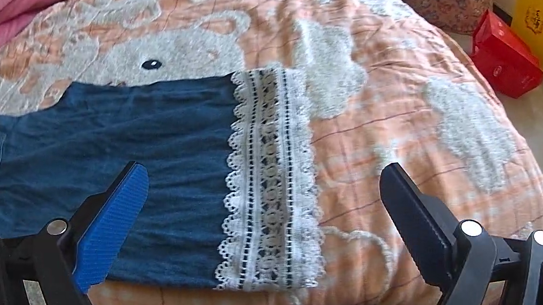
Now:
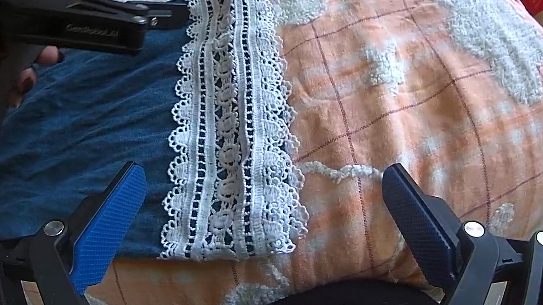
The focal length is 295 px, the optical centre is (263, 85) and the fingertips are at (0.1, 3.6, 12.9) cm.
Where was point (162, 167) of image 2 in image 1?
[217, 222]
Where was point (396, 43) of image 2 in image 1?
[397, 142]
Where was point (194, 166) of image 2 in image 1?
[244, 223]
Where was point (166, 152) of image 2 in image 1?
[221, 211]
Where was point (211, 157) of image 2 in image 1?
[257, 218]
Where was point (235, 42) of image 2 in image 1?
[280, 132]
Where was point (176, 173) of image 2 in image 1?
[229, 227]
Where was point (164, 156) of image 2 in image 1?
[219, 213]
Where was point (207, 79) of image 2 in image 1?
[255, 157]
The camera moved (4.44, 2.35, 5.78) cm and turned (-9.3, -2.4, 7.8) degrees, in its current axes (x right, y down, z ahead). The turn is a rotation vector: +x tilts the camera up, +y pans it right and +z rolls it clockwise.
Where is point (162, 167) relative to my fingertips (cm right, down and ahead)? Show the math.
Same point in image 1: (217, 222)
Lens distortion: large, but it has little effect on this depth
With the camera's turn undone = (217, 222) rotated by (9.3, 2.4, -7.8) degrees = (247, 171)
Shift in x = 247 - 162 = 85 px
Pixels from centre = 247 - 263 = -16 px
Depth = (focal length * move right - pixels from centre * move ahead) / shift = (295 * 4.44 - (-16) * 5.78) / 85 = (1309.8 - (-92.48)) / 85 = 1402.28 / 85 = 16.5 cm
Right of the camera ~ -6.0 cm
Down from the camera ~ 5.0 cm
Offset = (right, down, depth) - fingertips = (-6.0, 5.0, 16.5) - (0.1, 3.6, 12.9) = (-6.1, 1.4, 3.6) cm
Between the fingers? no
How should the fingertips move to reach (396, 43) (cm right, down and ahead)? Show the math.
Same point in image 1: (397, 142)
Lens distortion: too large to triangulate
Estimated depth ~ 18.5 cm
Right of the camera ~ 9.1 cm
Down from the camera ~ -2.9 cm
Offset = (right, down, depth) - fingertips = (9.1, -2.9, 18.5) - (0.1, 3.6, 12.9) = (9.0, -6.5, 5.6) cm
Between the fingers? no
